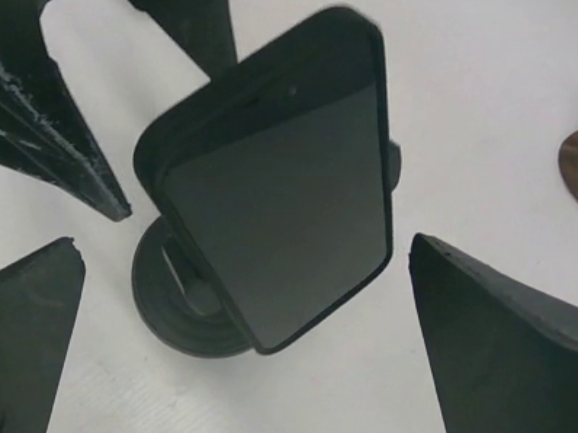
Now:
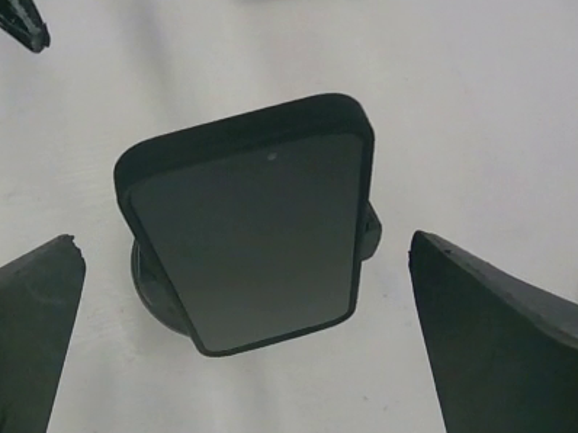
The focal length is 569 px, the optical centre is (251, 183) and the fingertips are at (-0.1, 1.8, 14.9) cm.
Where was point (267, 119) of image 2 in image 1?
[274, 48]
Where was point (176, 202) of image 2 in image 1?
[210, 172]
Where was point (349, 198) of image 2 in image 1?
[369, 113]
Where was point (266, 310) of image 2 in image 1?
[311, 277]
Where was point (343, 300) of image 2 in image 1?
[380, 241]
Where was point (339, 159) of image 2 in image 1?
[354, 70]
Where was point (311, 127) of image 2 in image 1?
[320, 45]
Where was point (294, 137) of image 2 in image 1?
[308, 58]
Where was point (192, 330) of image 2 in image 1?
[244, 324]
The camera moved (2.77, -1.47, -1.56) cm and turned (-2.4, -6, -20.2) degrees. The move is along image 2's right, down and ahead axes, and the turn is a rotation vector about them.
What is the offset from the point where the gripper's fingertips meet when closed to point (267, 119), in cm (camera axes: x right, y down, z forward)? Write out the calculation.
In image 1: (274, 48)
Lens distortion: small
With the camera's turn undone = (274, 48) rotated by (2.4, 6, 20.2) degrees = (384, 48)
Parallax in x = 384 − 267 = 117 px
Pixels from centre = 384 − 251 = 133 px
Depth = (focal length × move right − pixels from centre × move ahead) / parallax = (569 × 2.77 − 133 × (-1.56)) / 117 = (1576.13 − (-207.48)) / 117 = 1783.61 / 117 = 15.2 cm
Right of the camera = (x − centre x) × depth / focal length = (267 − 251) × 15.2 / 569 = 0.4 cm
Down from the camera = (y − centre y) × depth / focal length = (119 − 183) × 15.2 / 569 = -1.7 cm
Offset = (right, down, depth) − fingertips = (0.4, -1.7, 15.2) − (-0.1, 1.8, 14.9) = (0.5, -3.5, 0.3) cm
Between the fingers? no
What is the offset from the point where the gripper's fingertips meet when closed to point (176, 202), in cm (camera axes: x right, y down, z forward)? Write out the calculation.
In image 1: (210, 172)
Lens distortion: small
With the camera's turn undone = (210, 172) rotated by (2.4, 6, 20.2) degrees = (279, 146)
Parallax in x = 279 − 176 = 103 px
Pixels from centre = 279 − 251 = 28 px
Depth = (focal length × move right − pixels from centre × move ahead) / parallax = (569 × 2.77 − 28 × (-1.56)) / 103 = (1576.13 − (-43.68)) / 103 = 1619.81 / 103 = 15.7 cm
Right of the camera = (x − centre x) × depth / focal length = (176 − 251) × 15.7 / 569 = -2.1 cm
Down from the camera = (y − centre y) × depth / focal length = (202 − 183) × 15.7 / 569 = 0.5 cm
Offset = (right, down, depth) − fingertips = (-2.1, 0.5, 15.7) − (-0.1, 1.8, 14.9) = (-2.0, -1.3, 0.8) cm
Between the fingers? maybe
